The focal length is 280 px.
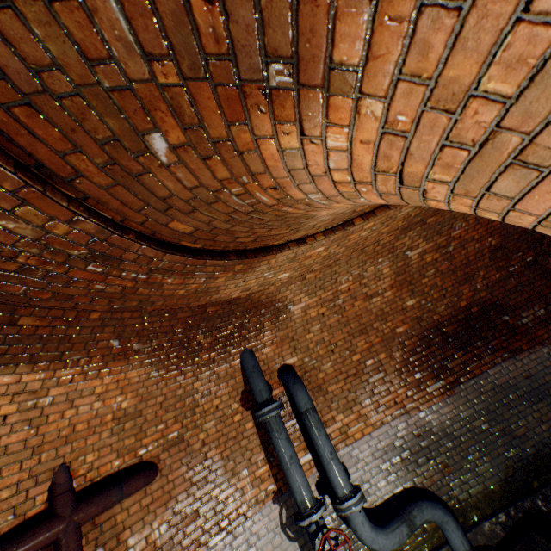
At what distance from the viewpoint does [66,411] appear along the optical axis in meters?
2.67

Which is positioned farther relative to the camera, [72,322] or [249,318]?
[249,318]

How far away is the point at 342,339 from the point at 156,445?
3147 mm

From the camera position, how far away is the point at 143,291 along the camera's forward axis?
225 cm

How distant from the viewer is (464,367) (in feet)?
15.8

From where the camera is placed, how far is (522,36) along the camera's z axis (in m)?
0.56

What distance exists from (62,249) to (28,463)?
2.33 meters

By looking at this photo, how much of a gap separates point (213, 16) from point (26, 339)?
250 cm

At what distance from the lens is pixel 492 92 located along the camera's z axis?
664 millimetres

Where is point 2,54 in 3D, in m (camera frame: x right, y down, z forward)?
(-0.81, -0.66, 0.82)

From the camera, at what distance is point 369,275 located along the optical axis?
4.47m

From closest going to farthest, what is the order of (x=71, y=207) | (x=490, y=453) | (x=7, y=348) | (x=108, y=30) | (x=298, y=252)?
(x=108, y=30)
(x=71, y=207)
(x=7, y=348)
(x=298, y=252)
(x=490, y=453)

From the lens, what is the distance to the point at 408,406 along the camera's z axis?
470cm

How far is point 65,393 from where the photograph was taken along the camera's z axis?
2.61m

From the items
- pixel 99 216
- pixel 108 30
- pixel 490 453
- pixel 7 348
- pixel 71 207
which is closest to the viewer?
pixel 108 30

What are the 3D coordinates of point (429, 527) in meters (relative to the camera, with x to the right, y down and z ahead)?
(2.30, 3.77, 4.12)

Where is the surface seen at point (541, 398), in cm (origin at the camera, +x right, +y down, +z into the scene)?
(445, 205, 460)

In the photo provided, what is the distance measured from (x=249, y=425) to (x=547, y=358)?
206 inches

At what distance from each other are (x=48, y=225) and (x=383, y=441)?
5232mm

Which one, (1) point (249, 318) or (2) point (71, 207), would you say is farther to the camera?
(1) point (249, 318)

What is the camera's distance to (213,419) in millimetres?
4039

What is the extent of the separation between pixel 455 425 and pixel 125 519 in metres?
4.89

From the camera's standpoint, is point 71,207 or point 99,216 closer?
point 71,207
